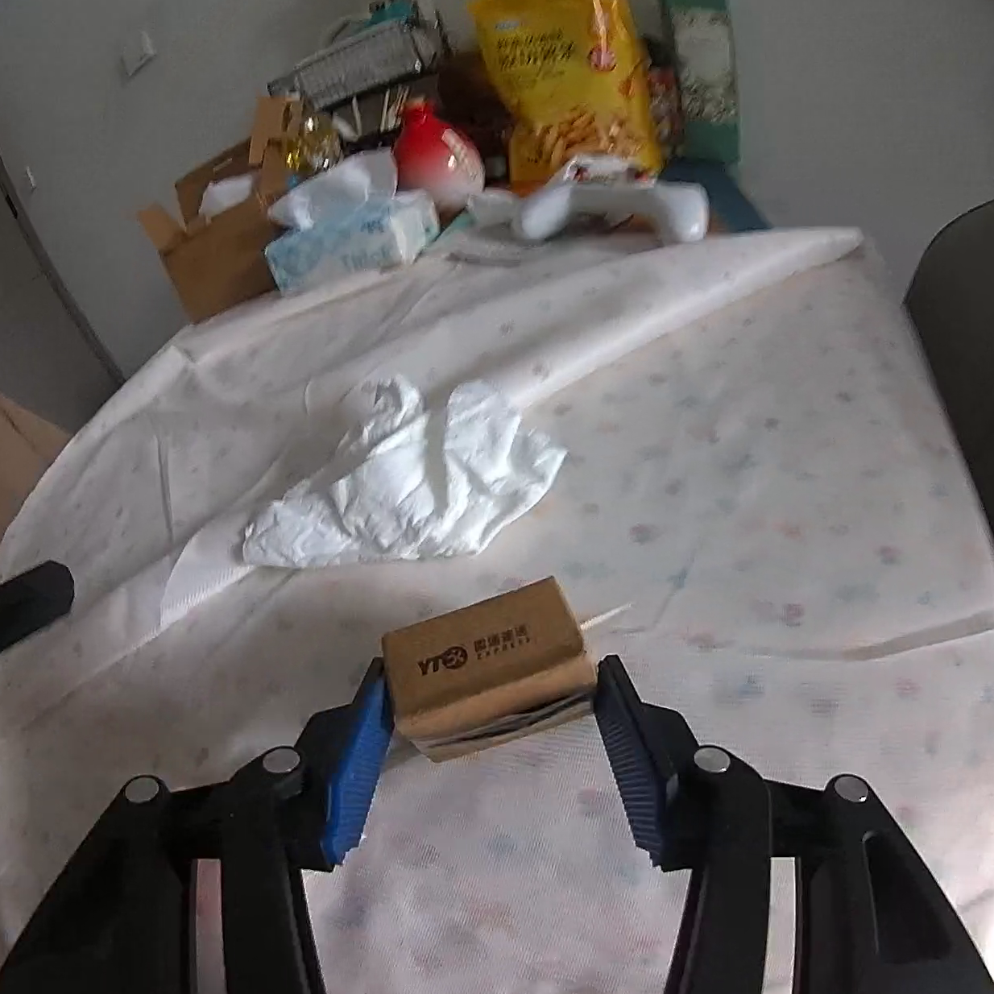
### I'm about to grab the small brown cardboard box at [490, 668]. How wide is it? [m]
0.046 metres

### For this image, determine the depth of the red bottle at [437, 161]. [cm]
39.3 centimetres

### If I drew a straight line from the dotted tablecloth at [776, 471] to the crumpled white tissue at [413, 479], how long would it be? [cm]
13.1 centimetres

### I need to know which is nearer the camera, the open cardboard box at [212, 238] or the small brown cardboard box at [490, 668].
The small brown cardboard box

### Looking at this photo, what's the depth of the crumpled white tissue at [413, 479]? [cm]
16.3 centimetres

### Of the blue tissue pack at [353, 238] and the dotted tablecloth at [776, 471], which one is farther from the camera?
The blue tissue pack

